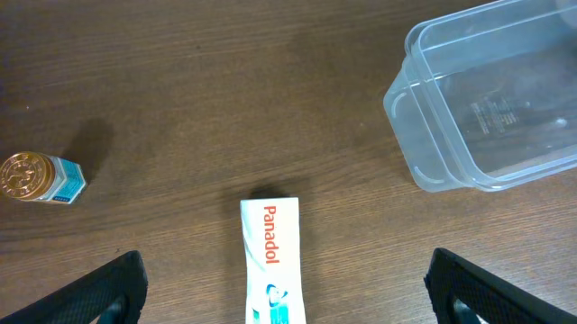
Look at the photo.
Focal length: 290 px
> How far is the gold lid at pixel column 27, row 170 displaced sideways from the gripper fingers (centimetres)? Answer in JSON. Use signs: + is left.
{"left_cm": 20.9}
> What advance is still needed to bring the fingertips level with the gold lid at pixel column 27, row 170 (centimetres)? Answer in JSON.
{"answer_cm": 13.3}
